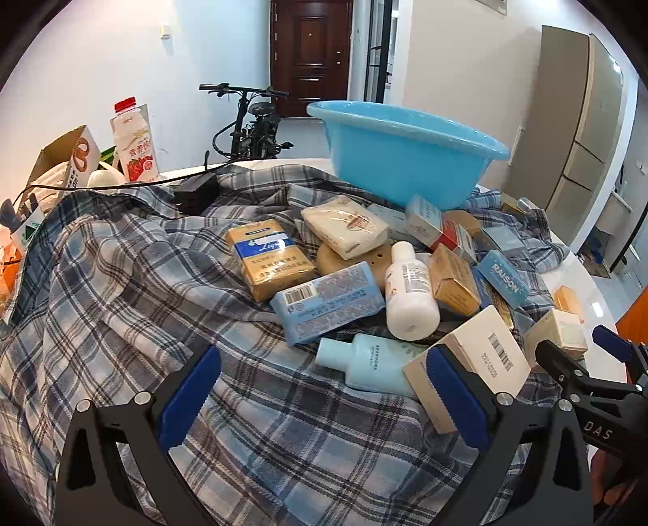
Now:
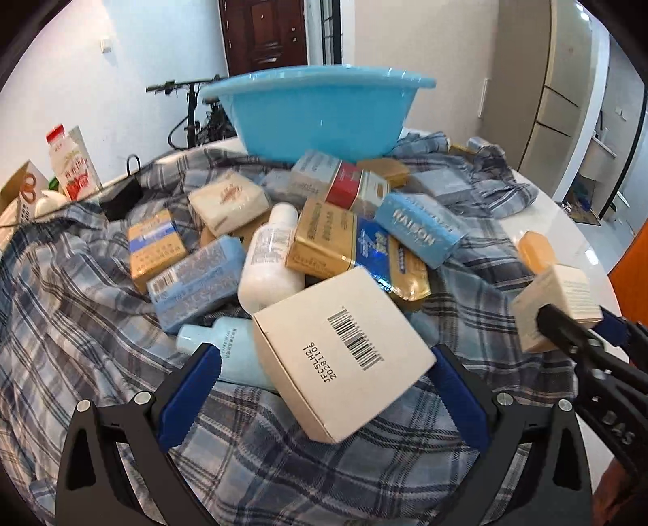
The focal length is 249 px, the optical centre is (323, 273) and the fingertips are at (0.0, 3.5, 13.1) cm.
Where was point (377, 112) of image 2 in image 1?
[461, 172]
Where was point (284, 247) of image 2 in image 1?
[428, 282]
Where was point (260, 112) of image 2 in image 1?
[365, 147]
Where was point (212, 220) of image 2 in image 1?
[346, 243]
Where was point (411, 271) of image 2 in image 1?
[501, 310]
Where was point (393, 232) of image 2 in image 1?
[489, 279]
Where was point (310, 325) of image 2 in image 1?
[482, 342]
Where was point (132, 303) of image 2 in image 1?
[238, 308]
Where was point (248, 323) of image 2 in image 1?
[386, 341]
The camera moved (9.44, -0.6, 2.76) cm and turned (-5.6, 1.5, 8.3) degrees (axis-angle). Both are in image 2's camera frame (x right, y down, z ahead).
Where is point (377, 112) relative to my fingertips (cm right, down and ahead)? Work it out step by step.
Same point in image 1: (461, 172)
Lens distortion: too large to triangulate
Estimated depth ≈ 20.6 cm
Right of the camera ≈ 5.4 cm
Down from the camera ≈ -16.0 cm
From the fingertips = (right, down, depth) - fingertips = (5.4, -16.0, 20.6) - (0.0, 3.5, 13.1) = (5.4, -19.5, 7.5) cm
Between the fingers? no
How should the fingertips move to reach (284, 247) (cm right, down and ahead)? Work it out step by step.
Same point in image 1: (428, 282)
Lens distortion: small
With the camera's turn undone = (428, 282) rotated by (5.6, -1.5, -8.3) degrees = (419, 243)
Shift in x = 419 - 284 = 135 px
Pixels from centre = 419 - 323 = 96 px
Depth = (focal length × move right - pixels from centre × move ahead) / shift = (249 × 9.44 - 96 × 2.76) / 135 = (2350.56 - 264.96) / 135 = 2085.6 / 135 = 15.4 cm
Right of the camera = (x - centre x) × depth / focal length = (284 - 323) × 15.4 / 249 = -2.4 cm
Down from the camera = (y - centre y) × depth / focal length = (247 - 273) × 15.4 / 249 = -1.6 cm
From the fingertips = (right, down, depth) - fingertips = (-2.4, -1.6, 15.4) - (0.0, 3.5, 13.1) = (-2.4, -5.1, 2.3) cm
Between the fingers? no
